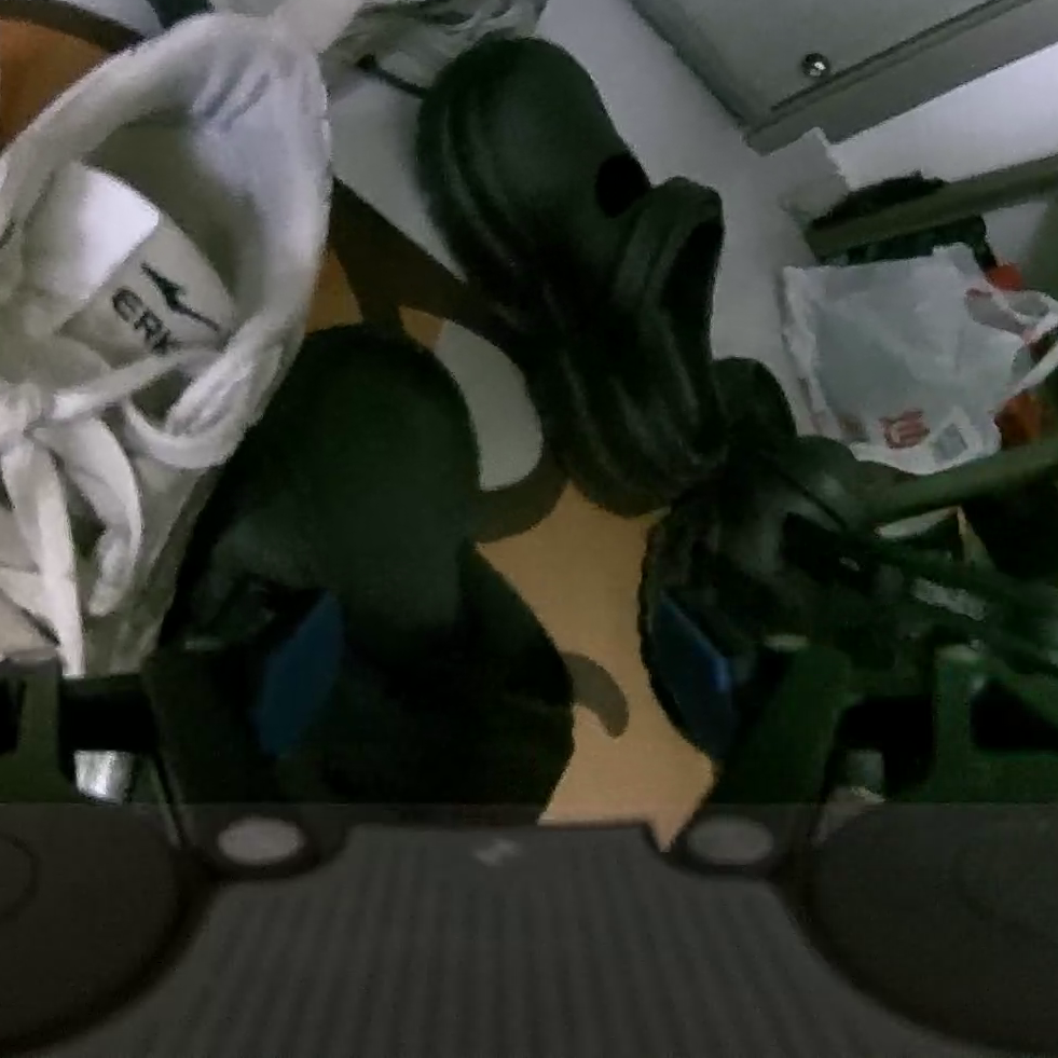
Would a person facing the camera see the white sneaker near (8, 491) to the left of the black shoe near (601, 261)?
no
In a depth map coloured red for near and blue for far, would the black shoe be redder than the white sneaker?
no
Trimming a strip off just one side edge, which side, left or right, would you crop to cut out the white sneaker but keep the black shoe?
left
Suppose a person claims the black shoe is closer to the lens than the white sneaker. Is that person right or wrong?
wrong
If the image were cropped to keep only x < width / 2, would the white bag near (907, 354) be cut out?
yes
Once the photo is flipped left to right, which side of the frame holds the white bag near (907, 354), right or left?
left
